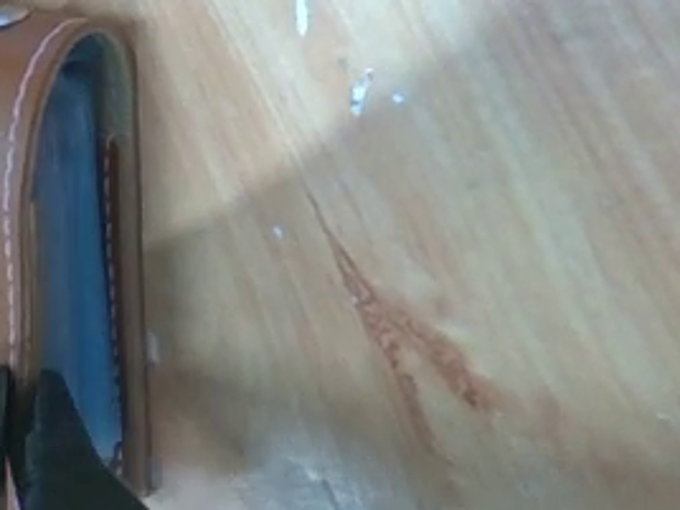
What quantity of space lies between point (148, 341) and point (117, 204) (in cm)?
2.1

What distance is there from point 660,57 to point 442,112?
0.021 meters

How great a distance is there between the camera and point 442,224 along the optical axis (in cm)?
11.3

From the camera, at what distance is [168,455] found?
0.508 feet

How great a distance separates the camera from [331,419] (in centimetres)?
13.2

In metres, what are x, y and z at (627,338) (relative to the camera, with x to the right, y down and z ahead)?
(0.024, 0.007, 0.104)

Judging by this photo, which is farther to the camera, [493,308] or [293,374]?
[293,374]

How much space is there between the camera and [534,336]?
4.33 inches

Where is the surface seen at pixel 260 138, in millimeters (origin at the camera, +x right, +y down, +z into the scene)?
(-9, -13, 126)

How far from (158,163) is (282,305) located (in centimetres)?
2.5

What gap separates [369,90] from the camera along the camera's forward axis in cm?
11.4

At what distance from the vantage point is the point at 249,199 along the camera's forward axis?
130mm

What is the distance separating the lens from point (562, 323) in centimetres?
10.8

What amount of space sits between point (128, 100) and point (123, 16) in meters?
0.011

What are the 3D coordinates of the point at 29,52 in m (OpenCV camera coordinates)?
(-0.038, -0.025, 0.129)

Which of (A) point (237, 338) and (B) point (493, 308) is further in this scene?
(A) point (237, 338)

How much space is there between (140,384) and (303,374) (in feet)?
0.095

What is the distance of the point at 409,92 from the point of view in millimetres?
111

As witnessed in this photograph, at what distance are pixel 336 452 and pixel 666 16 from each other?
0.204ft

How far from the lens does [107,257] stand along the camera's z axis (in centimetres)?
14.0
